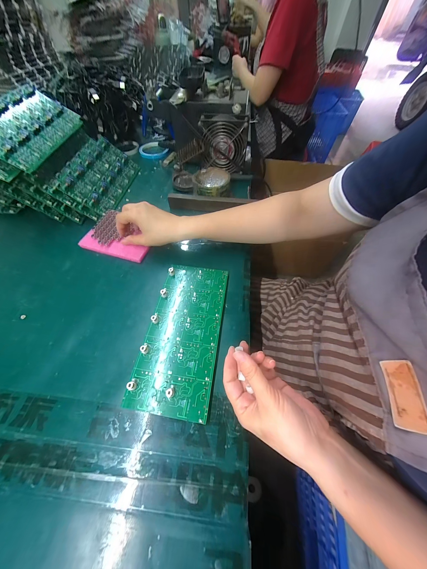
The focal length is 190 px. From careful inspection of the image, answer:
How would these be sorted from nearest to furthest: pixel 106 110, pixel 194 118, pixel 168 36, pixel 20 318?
pixel 20 318 → pixel 194 118 → pixel 106 110 → pixel 168 36

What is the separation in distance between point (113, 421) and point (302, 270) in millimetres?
1188

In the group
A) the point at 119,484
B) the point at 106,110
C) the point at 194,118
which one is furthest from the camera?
the point at 106,110

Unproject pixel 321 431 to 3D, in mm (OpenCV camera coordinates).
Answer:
(103, 139, 180)

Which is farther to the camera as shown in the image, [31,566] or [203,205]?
[203,205]

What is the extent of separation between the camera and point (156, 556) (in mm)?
177

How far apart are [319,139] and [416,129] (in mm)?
2051

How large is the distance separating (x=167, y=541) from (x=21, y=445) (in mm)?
193

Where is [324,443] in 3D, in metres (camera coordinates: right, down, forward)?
(0.100, 0.144, 0.172)

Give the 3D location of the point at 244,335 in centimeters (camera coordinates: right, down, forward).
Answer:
(4.8, 7.9, 29.4)

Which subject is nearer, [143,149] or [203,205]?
[203,205]

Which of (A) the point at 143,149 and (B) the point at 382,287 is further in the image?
(A) the point at 143,149

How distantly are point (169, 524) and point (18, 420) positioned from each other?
0.213 metres

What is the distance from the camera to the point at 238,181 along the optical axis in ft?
1.673

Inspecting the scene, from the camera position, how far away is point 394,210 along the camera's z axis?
19.8cm

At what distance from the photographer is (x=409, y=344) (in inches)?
5.66

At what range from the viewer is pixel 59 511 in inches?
7.58

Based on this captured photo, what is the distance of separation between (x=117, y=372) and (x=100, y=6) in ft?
4.537

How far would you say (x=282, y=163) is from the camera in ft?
3.113

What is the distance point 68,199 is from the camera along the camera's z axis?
0.391m

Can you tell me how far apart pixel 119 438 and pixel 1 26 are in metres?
1.007

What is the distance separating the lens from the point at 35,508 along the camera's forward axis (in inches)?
7.59

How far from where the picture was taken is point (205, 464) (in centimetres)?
21.2
